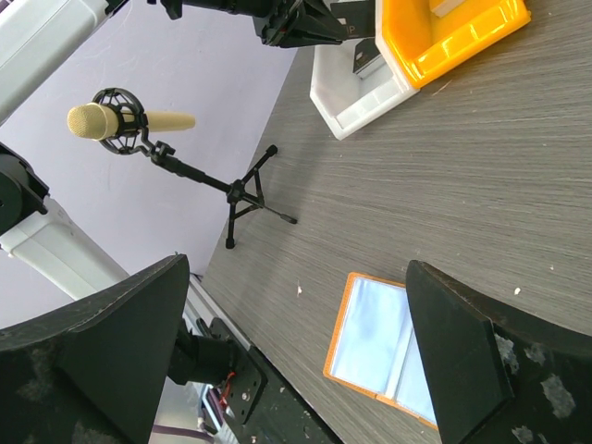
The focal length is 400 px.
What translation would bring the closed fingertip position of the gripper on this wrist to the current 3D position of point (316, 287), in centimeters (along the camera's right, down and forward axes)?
(2.7, 6.3, 34.1)

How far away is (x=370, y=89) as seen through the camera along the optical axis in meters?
0.537

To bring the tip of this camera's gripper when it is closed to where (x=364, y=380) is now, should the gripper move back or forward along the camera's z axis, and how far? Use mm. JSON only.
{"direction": "forward", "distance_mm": 201}

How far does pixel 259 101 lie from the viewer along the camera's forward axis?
837mm

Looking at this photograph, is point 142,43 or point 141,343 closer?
point 141,343

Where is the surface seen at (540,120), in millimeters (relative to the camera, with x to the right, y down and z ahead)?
(203, -84, 326)

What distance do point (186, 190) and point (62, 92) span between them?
268 mm

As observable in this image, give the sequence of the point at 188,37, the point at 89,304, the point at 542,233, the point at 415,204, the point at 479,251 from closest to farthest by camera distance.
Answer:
1. the point at 89,304
2. the point at 542,233
3. the point at 479,251
4. the point at 415,204
5. the point at 188,37

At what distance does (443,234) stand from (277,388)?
0.274 meters

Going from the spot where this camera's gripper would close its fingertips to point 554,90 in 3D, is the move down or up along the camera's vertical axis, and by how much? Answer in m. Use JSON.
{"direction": "up", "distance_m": 0.127}

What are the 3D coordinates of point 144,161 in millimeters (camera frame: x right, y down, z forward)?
(-286, -115, 758)

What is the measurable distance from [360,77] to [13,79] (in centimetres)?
40.0

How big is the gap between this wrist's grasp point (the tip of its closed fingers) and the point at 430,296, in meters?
0.051

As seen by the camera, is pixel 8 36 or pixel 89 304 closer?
pixel 89 304

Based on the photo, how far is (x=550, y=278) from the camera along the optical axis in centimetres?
27.9

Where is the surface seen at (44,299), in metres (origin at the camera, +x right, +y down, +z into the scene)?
(-0.457, 0.140, 0.727)

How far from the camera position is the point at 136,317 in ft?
0.353

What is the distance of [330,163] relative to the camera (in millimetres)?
562

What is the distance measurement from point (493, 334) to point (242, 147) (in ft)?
2.621

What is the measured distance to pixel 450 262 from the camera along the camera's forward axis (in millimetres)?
350

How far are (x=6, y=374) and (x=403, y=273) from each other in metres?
0.361

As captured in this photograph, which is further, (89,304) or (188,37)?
(188,37)

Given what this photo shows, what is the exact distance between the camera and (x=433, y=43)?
1.468ft

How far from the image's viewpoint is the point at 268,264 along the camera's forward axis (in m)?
0.604

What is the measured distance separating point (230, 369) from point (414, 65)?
451mm

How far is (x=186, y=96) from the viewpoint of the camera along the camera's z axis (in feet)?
2.516

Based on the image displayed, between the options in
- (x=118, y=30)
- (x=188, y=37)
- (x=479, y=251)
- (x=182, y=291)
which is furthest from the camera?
(x=188, y=37)
